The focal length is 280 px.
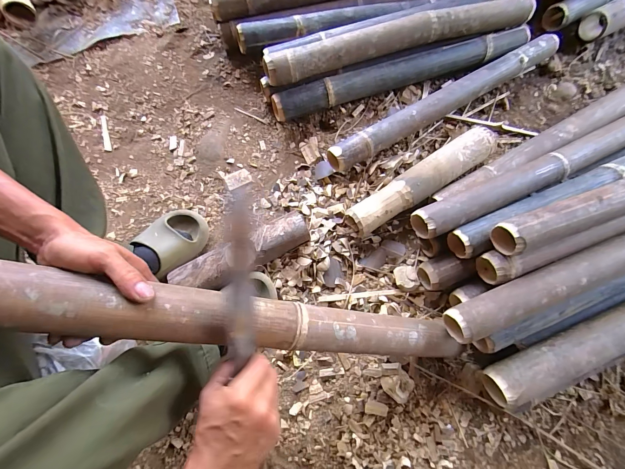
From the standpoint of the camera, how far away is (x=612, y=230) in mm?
490

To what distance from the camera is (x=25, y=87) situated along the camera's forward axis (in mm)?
387

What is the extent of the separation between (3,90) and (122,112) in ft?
1.128

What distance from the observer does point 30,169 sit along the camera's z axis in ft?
1.267

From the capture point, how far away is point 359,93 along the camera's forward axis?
26.27 inches

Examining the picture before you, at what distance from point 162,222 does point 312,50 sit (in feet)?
1.545

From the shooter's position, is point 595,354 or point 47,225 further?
point 595,354

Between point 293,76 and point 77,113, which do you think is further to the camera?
point 77,113

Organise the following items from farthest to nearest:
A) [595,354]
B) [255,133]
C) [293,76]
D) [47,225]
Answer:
[255,133] → [293,76] → [595,354] → [47,225]

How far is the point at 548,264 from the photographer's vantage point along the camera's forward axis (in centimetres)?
46.9

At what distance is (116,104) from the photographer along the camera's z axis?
697 mm

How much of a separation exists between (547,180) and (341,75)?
0.471 metres

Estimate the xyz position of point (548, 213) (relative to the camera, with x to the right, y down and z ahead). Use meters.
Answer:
(0.369, -0.033, 0.445)

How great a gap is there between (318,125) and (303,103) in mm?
68

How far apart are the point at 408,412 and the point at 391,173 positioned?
1.483 ft

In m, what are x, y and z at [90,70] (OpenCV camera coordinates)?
(-0.563, -0.416, 0.721)

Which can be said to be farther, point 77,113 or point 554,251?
point 77,113

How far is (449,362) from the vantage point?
1.723ft

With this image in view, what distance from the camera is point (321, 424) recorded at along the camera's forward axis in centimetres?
49.4

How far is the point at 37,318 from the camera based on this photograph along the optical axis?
243 mm

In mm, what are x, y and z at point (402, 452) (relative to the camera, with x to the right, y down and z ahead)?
(149, 363, 474)

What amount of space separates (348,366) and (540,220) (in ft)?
1.296

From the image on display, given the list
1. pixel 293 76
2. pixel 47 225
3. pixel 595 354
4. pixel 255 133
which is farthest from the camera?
pixel 255 133
